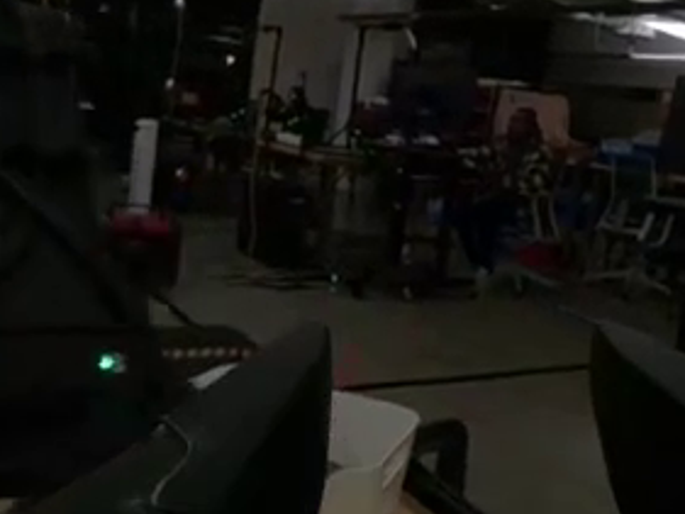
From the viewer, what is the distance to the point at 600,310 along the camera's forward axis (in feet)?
16.784

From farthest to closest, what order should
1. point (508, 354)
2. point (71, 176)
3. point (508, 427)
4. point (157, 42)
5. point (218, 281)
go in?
point (157, 42) → point (218, 281) → point (508, 354) → point (508, 427) → point (71, 176)

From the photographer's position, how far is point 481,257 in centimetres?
536.1

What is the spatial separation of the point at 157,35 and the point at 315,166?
147.1cm

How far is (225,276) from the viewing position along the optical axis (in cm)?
485.8

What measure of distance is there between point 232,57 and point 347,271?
71.13 inches

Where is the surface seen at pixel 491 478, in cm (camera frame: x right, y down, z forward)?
(51.0, 75.4, 270.9)

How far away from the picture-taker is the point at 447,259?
5141mm

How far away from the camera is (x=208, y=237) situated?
553.6 cm

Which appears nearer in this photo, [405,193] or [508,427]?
[508,427]

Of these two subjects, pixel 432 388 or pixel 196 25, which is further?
pixel 196 25

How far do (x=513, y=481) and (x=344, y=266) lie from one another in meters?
2.444

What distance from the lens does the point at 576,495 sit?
2657 millimetres

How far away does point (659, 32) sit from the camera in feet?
17.857

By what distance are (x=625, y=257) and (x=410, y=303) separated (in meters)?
1.817

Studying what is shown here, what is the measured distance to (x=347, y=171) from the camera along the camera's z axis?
520.4cm

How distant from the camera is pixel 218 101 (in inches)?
219.14

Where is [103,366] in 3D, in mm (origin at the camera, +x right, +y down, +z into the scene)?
(-87, 40, 299)

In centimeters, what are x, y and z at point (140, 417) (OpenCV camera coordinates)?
(-7.1, 5.7, 28.9)

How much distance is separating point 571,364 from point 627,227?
1858 mm

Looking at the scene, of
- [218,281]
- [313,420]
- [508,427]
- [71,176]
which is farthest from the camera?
[218,281]

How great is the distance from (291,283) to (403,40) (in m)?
2.057

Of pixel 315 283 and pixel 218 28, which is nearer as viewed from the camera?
pixel 315 283
